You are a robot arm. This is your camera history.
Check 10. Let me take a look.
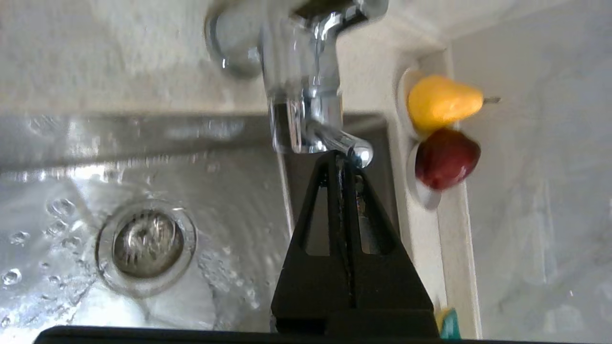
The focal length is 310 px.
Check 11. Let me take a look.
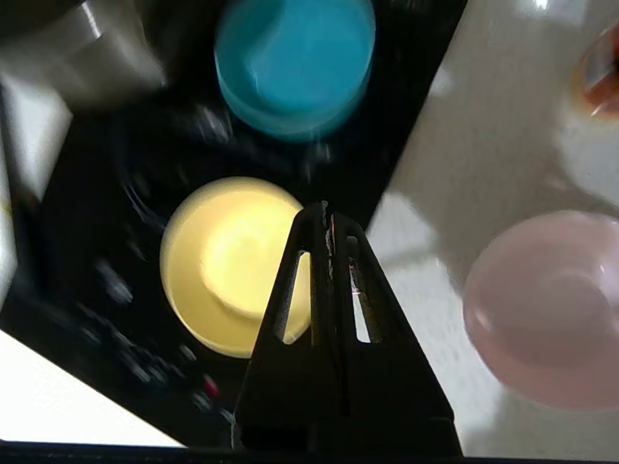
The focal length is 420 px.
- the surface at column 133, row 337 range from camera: 36.0 cm
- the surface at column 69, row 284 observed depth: 37.3 cm
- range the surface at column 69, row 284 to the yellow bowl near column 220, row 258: 15.6 cm
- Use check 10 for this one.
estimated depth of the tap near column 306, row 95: 19.7 cm
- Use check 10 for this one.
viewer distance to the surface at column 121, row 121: 19.6 cm
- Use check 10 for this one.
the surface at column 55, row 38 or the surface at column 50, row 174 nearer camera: the surface at column 55, row 38
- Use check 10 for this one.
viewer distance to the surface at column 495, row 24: 44.8 cm
